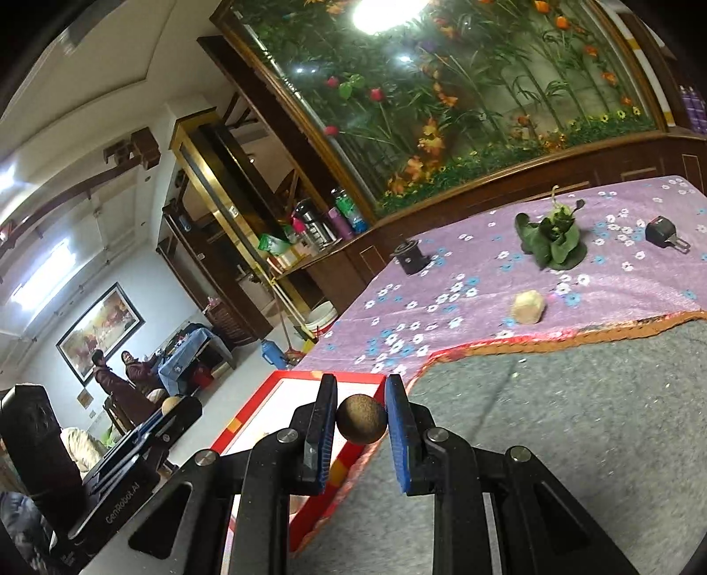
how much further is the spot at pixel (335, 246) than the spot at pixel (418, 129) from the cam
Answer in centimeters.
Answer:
Close to 63 centimeters.
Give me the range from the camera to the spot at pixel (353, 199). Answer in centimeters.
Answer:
Roughly 154 centimeters.
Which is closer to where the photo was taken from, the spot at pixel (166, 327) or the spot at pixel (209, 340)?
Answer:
The spot at pixel (209, 340) is closer to the camera.
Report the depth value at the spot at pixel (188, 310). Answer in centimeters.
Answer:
Approximately 445 centimeters.
